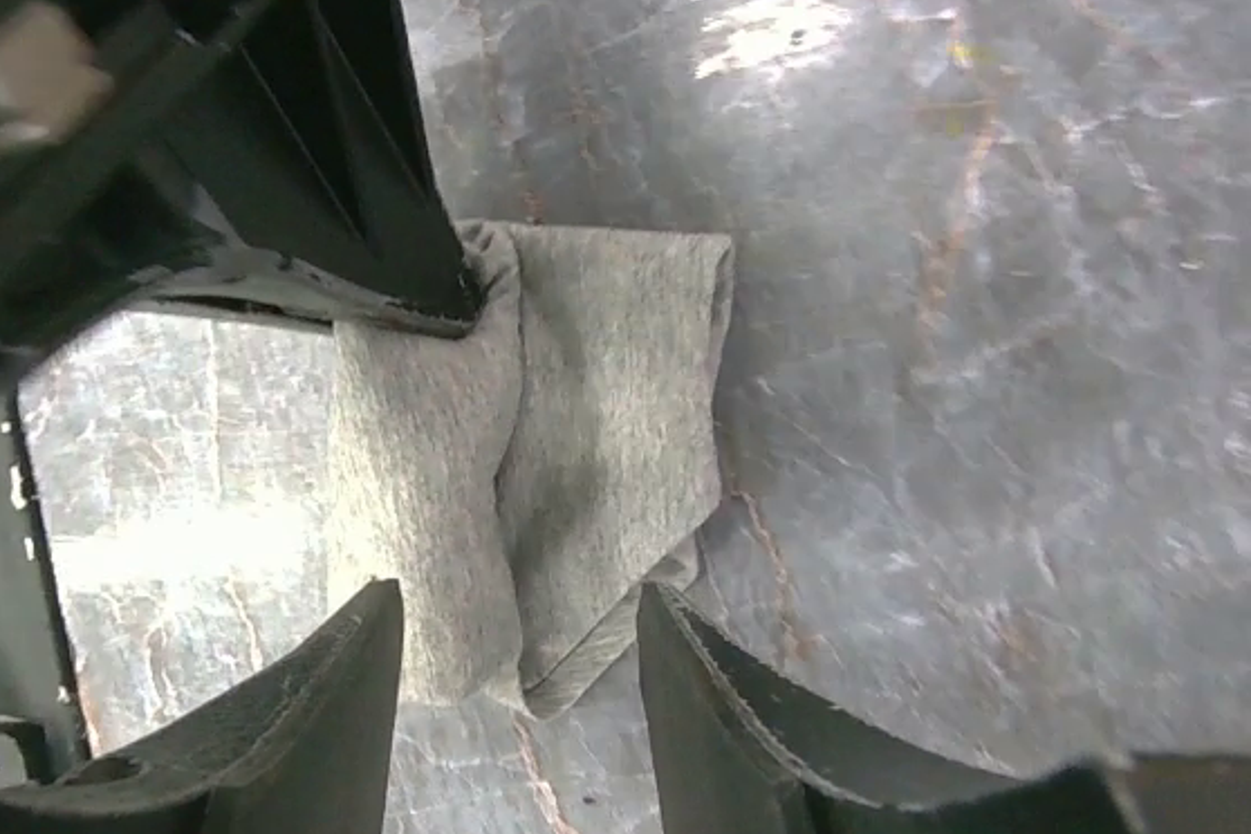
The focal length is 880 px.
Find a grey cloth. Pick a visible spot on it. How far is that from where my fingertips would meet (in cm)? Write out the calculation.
Where the fingertips would meet: pixel (518, 607), depth ≈ 14.9 cm
Grey cloth: pixel (525, 465), depth ≈ 18.9 cm
Ahead = object depth − fingertip depth = 18.9 − 14.9 = 4.0 cm
Right of the fingertips ≈ 0.1 cm
Down from the fingertips ≈ -2.5 cm
Straight-line distance = √(ahead² + right² + down²) = √(4.0² + 0.1² + (-2.5)²) = 4.7 cm
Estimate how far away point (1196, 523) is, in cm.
15.3
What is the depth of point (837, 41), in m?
0.162
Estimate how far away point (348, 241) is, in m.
0.144
